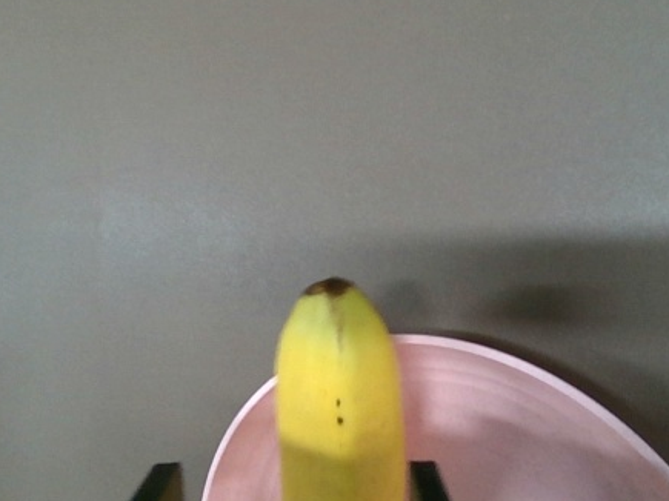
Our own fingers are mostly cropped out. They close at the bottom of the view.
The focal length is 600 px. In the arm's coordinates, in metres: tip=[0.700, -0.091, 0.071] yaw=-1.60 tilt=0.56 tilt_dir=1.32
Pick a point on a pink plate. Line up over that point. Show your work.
Pink plate: pixel (531, 477)
Going straight down, the gripper lands at: (299, 491)
Error right in the picture ≈ 0.049 m
Error up in the picture ≈ -0.008 m, after correcting for the viewing angle (in raw pixels, the point is above the landing spot)
Picture right, in the arm's axes = (cos(yaw), sin(yaw)) = (cos(-1.60), sin(-1.60)) = (-0.029, -1.000)
Picture up, in the arm's axes = (-sin(yaw), cos(yaw)) = (1.000, -0.029)
Move = error right * picture right + error up * picture up = 0.049 * (-0.029, -1.000) + (-0.008) * (1.000, -0.029) = (-0.009, -0.049) m
New position = tip + move = (0.700, -0.091) + (-0.009, -0.049) = (0.691, -0.140) m
Distance to move = sqrt((-0.009)^2 + (-0.049)^2) = 0.050 m
Lined up to begin with (within 0.02 m)? 0.050 >= 0.02, so no
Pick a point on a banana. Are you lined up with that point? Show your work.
Banana: pixel (339, 477)
Going straight down, the gripper lands at: (299, 491)
Error right in the picture ≈ 0.013 m
Error up in the picture ≈ 0.005 m
Picture right, in the arm's axes = (cos(yaw), sin(yaw)) = (cos(-1.60), sin(-1.60)) = (-0.029, -1.000)
Picture up, in the arm's axes = (-sin(yaw), cos(yaw)) = (1.000, -0.029)
Move = error right * picture right + error up * picture up = 0.013 * (-0.029, -1.000) + 0.005 * (1.000, -0.029) = (0.005, -0.013) m
New position = tip + move = (0.700, -0.091) + (0.005, -0.013) = (0.705, -0.104) m
Distance to move = sqrt(0.005^2 + (-0.013)^2) = 0.014 m
Lined up (within 0.02 m)? 0.014 < 0.02, so yes
